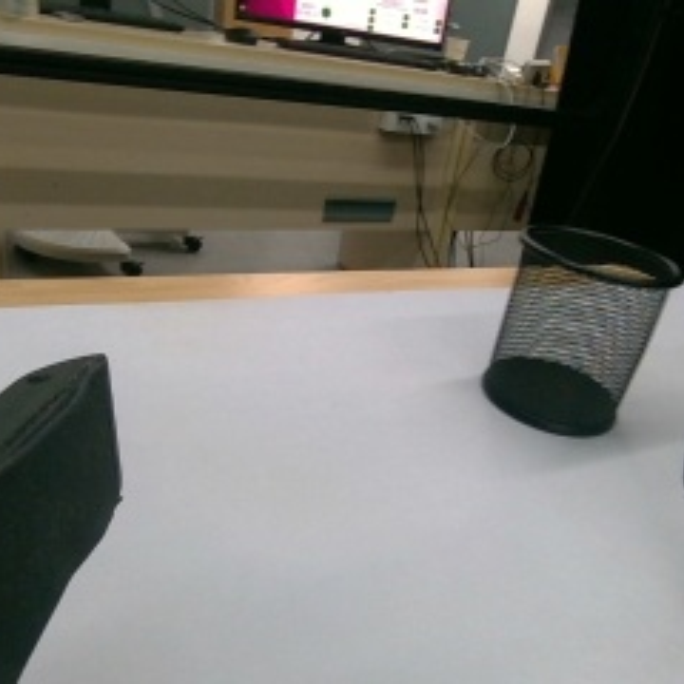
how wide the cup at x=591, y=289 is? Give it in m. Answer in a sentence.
The true width of the cup at x=591, y=289 is 0.076 metres.
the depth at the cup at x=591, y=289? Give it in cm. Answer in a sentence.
Looking through the camera, the cup at x=591, y=289 is about 31.5 centimetres away.
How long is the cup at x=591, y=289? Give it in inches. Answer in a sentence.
The span of the cup at x=591, y=289 along its longest direction is 4.9 inches.
